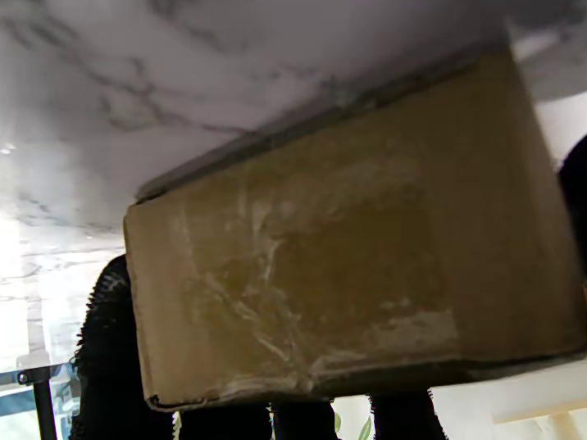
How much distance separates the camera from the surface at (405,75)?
About 3 inches from the camera.
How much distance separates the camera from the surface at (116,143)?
About 3 inches from the camera.
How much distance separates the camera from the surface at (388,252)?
About 3 inches from the camera.
